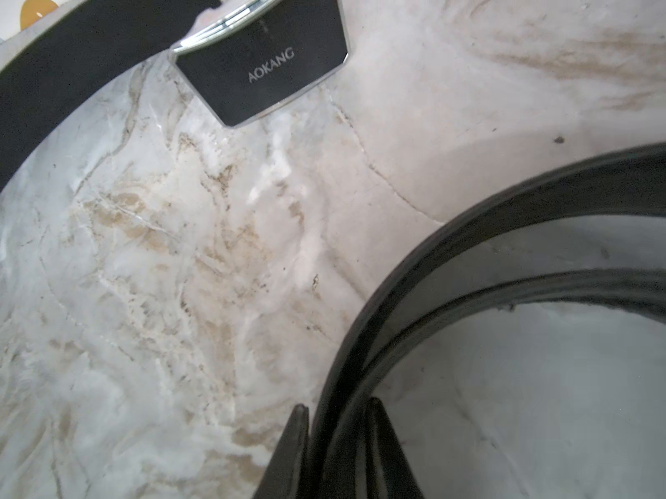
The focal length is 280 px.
**Question:** Check: pixel x=54, y=288 nearer than 10 cm to camera? Return JSON.
**Answer:** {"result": false}

**Question:** need distance pixel x=607, y=438 to pixel x=525, y=159
Measure in cm. Return JSON.
**Answer:** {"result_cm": 7.9}

**Question:** Find the distance between pixel x=390, y=249 and the camera. Measure in cm. Return JSON.
**Answer:** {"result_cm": 10.3}

**Question:** What's the camera's distance to pixel x=525, y=159 (cm)? Return JSON.
**Answer:** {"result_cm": 9.6}

**Question:** how far is pixel x=616, y=350 from pixel x=390, y=249 in real life
Measure in cm. Return JSON.
**Answer:** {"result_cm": 6.8}

**Question:** How much distance separates the camera from pixel x=607, y=438 (cm)? Return JSON.
**Answer:** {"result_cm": 7.5}

